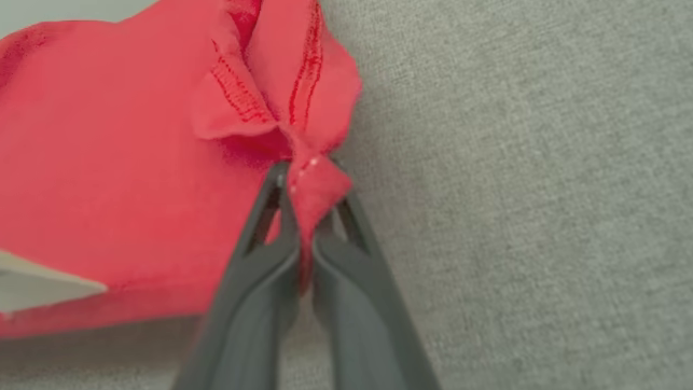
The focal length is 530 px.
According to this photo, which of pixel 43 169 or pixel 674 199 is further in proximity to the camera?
pixel 43 169

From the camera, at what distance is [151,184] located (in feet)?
0.57

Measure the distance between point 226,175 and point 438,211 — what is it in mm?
64

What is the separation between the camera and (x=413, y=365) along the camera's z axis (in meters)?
0.07

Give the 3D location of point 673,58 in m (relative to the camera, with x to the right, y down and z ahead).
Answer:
(0.089, -0.038, 0.151)

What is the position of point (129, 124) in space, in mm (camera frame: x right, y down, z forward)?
(-84, -27, 197)

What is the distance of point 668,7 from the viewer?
16.1 centimetres

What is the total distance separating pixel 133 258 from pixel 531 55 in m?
0.14

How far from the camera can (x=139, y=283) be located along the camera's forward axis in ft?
0.50

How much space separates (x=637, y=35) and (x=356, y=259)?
0.13 metres

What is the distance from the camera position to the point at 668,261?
0.413ft

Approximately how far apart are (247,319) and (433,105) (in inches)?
4.76

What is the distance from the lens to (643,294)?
0.408 feet

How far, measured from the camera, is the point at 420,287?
0.470ft

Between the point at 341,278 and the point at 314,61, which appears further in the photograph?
the point at 314,61

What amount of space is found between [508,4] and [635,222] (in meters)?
0.09

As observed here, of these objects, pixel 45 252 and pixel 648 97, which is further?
pixel 45 252

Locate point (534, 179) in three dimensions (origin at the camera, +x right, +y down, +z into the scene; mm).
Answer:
(49, -5, 148)

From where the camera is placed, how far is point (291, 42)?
0.541 ft

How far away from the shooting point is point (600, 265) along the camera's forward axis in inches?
5.14

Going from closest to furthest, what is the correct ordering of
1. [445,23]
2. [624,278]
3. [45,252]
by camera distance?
[624,278]
[45,252]
[445,23]

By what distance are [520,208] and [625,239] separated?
0.02 m

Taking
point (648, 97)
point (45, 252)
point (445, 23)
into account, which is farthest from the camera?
point (445, 23)
